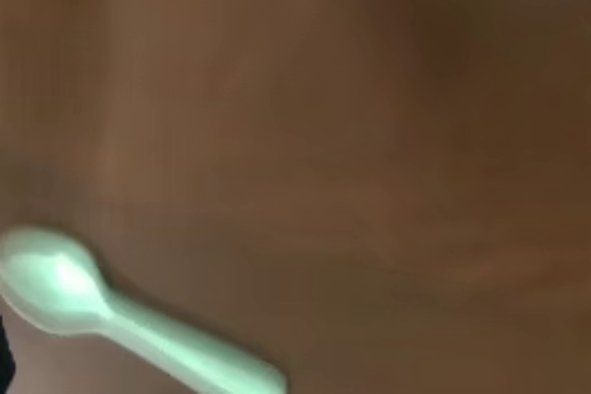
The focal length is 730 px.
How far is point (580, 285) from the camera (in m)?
0.424
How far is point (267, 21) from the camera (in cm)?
40.7
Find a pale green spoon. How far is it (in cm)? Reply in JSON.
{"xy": [52, 287], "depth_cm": 34.9}
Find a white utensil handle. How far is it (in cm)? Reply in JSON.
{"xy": [238, 379], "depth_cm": 36.8}
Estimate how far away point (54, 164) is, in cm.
36.8
